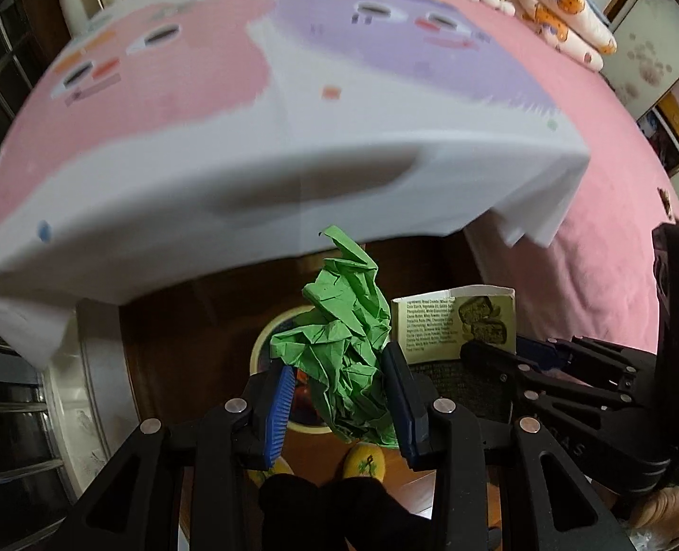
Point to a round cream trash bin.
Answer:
[271,328]

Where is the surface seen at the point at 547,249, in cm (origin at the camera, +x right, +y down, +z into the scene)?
(37.1, -4.8, 42.8)

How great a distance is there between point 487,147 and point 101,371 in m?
0.811

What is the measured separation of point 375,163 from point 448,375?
160 mm

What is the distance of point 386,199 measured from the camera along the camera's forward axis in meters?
0.277

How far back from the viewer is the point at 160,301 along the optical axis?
744mm

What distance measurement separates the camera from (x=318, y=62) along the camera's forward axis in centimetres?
16.9

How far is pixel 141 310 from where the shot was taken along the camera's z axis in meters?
0.722

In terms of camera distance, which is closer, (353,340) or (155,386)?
(353,340)

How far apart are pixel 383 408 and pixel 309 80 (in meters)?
0.191

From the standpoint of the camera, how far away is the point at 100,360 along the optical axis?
1.624ft

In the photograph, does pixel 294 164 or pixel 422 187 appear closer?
pixel 294 164

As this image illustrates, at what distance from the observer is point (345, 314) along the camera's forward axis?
0.367ft

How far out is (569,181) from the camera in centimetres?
29.3

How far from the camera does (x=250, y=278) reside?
31.55 inches

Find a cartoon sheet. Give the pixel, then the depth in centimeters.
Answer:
[278, 169], 18.8 centimeters

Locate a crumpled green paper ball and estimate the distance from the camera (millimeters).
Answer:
[345,333], 108 millimeters

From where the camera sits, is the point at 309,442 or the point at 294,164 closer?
the point at 294,164

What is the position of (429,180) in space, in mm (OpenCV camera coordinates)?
(85, -90, 258)

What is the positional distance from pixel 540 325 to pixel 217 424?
1.967 feet
